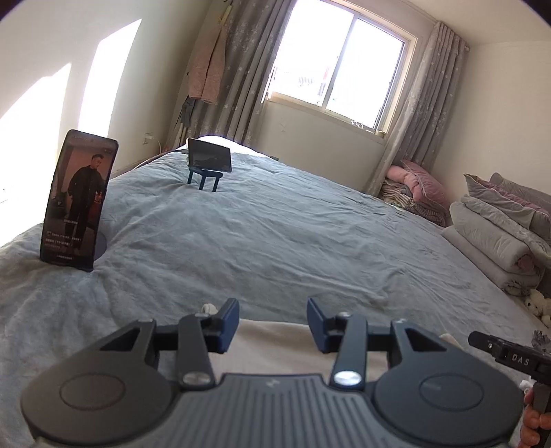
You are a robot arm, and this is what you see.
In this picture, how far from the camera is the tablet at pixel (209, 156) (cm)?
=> 64.0 cm.
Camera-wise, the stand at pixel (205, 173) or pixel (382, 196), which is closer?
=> The stand at pixel (205, 173).
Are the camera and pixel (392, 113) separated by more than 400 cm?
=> No.
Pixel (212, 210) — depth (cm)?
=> 51.5 cm.
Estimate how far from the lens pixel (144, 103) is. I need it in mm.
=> 1520 mm.
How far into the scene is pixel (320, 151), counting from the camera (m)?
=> 2.375 m.
